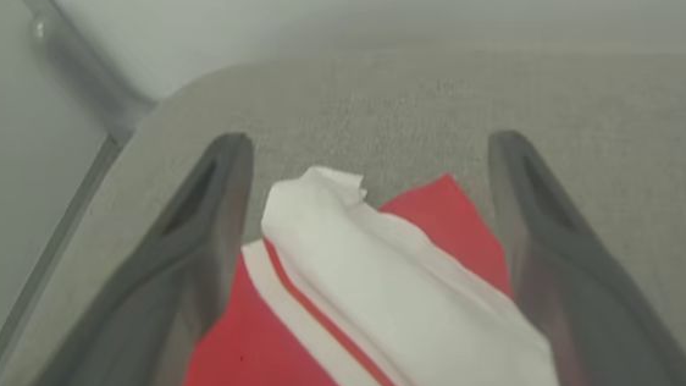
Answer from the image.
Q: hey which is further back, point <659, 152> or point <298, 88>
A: point <298, 88>
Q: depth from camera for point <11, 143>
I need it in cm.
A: 62.2
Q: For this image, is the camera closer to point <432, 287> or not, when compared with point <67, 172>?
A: Yes.
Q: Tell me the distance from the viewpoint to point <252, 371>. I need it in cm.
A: 20.5
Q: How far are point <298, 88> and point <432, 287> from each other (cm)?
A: 18.9
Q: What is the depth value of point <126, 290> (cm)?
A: 7.8
